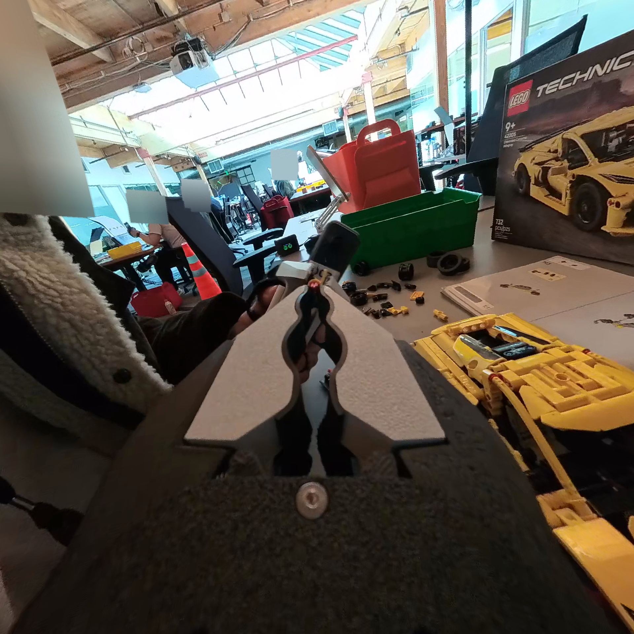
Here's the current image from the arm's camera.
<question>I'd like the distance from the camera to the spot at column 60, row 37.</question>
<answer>Approx. 341.3 centimetres.</answer>
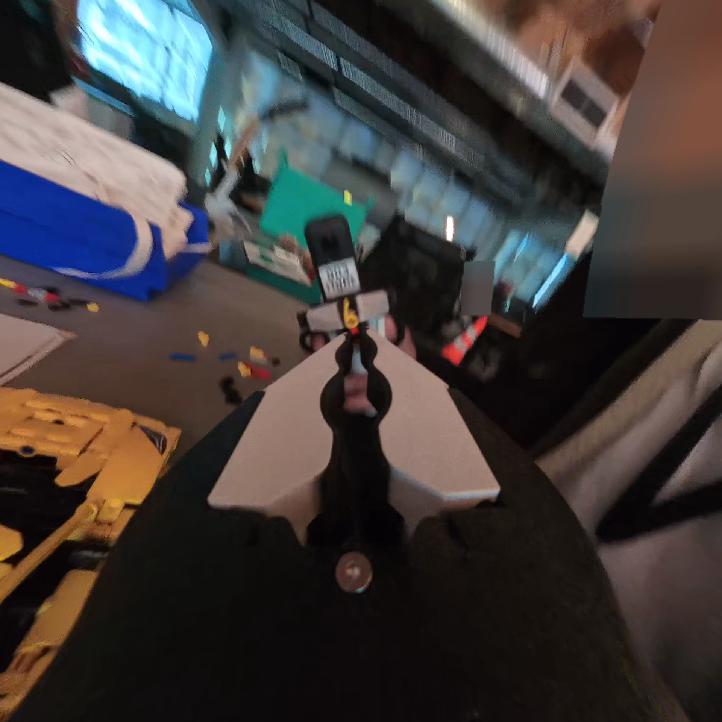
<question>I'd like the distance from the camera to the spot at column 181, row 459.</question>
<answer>Approx. 7.3 centimetres.</answer>
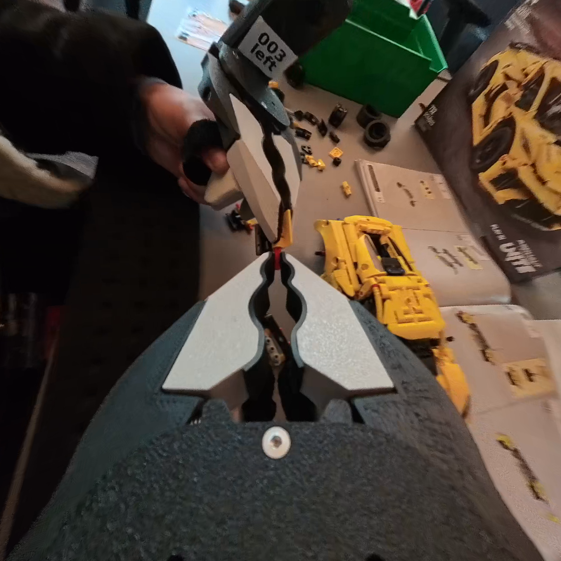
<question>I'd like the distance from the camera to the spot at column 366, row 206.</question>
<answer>Approx. 36.7 centimetres.</answer>
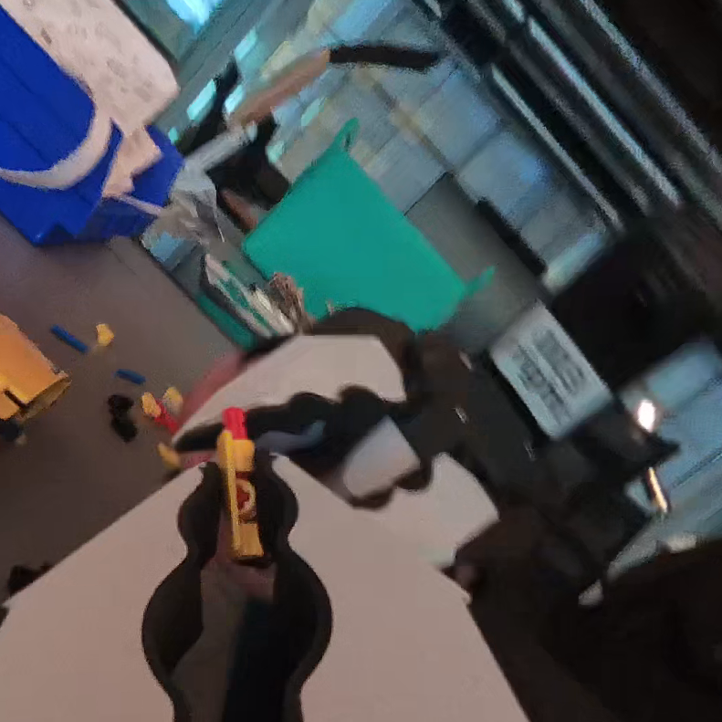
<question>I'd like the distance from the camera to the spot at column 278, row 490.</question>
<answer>Approx. 12.0 centimetres.</answer>
